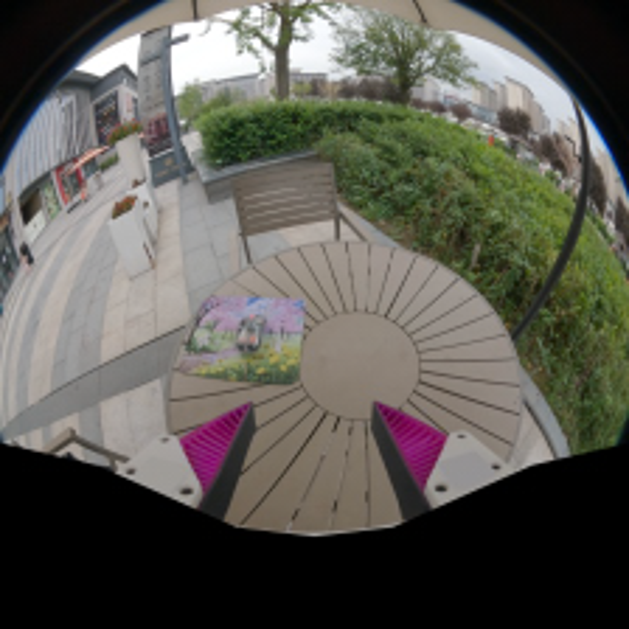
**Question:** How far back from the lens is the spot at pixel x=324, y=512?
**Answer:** 30.3 centimetres

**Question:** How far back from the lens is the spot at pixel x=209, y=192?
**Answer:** 262.1 centimetres

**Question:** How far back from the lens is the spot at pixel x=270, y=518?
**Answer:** 29.4 centimetres

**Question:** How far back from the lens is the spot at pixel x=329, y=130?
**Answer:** 244.1 centimetres

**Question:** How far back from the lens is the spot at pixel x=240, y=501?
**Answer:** 31.2 centimetres

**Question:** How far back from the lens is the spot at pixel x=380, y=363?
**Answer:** 48.4 centimetres

